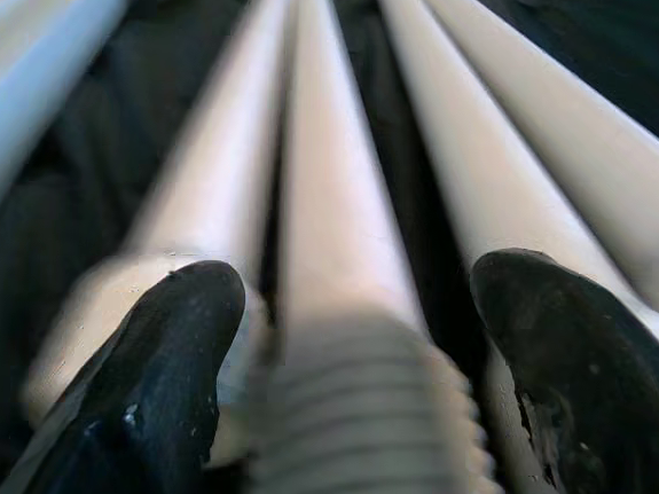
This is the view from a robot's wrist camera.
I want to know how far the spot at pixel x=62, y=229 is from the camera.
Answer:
Around 15 centimeters
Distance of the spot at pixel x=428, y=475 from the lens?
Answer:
Around 8 centimeters
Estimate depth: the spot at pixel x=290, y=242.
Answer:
Around 13 centimeters
